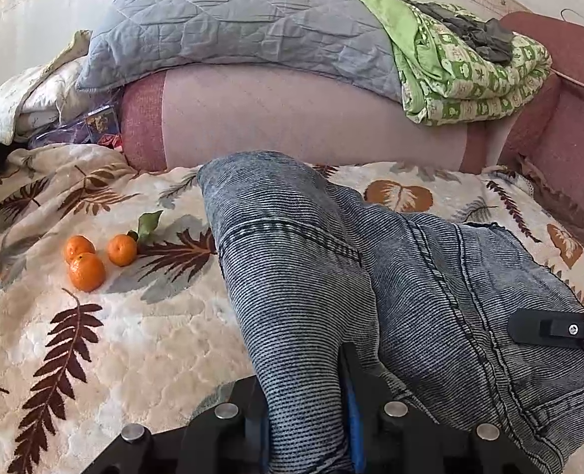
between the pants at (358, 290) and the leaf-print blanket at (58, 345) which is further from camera The leaf-print blanket
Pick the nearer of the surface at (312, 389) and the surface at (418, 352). The surface at (312, 389)
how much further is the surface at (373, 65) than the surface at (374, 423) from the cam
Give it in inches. Approx. 15.8in
